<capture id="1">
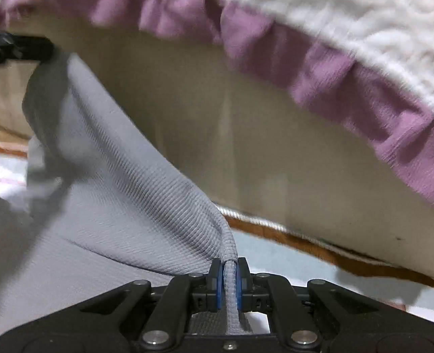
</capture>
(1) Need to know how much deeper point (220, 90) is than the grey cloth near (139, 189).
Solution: 4.5 cm
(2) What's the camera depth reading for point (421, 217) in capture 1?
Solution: 19.1 cm
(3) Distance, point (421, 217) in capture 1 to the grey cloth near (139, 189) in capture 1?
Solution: 26.2 cm
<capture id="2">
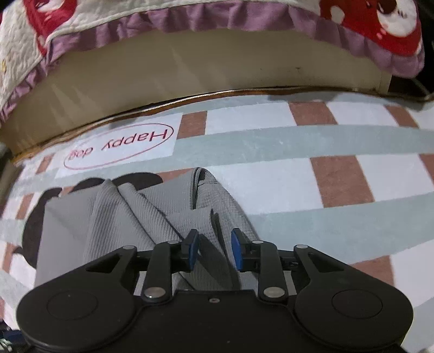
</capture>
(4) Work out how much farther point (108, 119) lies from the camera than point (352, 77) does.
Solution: 12.6 cm
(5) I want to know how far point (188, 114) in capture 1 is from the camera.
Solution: 21.9 cm
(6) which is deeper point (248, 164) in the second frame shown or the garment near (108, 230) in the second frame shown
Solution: point (248, 164) in the second frame shown
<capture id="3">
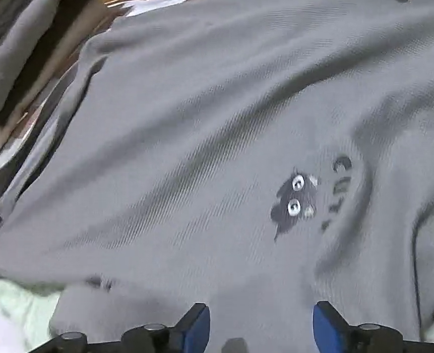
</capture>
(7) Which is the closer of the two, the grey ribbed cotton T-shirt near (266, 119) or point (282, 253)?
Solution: point (282, 253)
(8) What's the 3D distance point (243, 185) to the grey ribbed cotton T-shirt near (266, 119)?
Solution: 6.9 cm
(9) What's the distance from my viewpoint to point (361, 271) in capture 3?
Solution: 21.0 cm
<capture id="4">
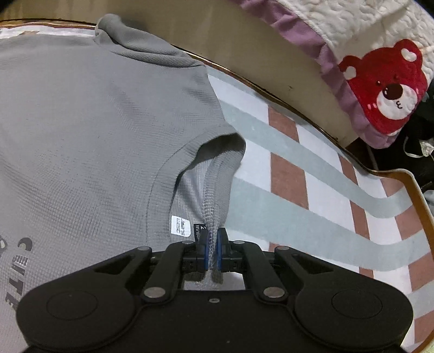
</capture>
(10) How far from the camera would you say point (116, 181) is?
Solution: 14.1 cm
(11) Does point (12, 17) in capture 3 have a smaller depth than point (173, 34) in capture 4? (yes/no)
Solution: no
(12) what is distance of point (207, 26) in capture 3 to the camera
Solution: 46.5 cm
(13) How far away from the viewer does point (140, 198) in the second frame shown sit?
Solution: 18.1 cm
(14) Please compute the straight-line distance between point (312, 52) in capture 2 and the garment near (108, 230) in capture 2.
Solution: 39.3 cm
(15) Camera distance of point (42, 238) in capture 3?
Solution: 35.4 cm
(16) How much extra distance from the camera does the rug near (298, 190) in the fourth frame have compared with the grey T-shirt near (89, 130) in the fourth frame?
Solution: 10.9 cm
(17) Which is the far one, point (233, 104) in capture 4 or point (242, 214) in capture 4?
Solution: point (233, 104) in capture 4
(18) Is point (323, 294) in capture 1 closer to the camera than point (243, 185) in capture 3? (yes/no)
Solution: yes
